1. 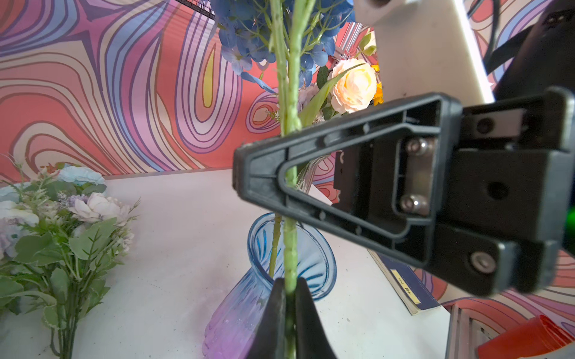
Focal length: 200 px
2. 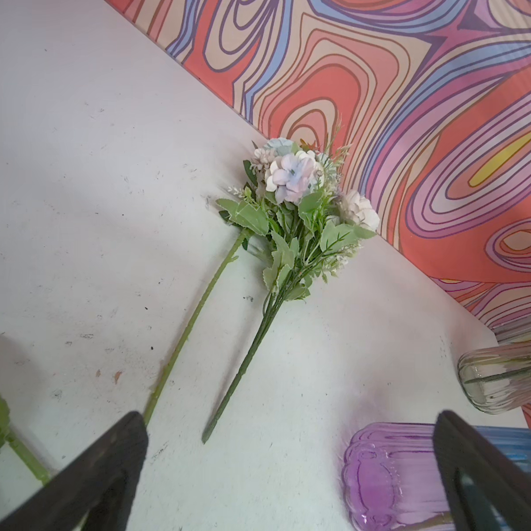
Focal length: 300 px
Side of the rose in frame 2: right.
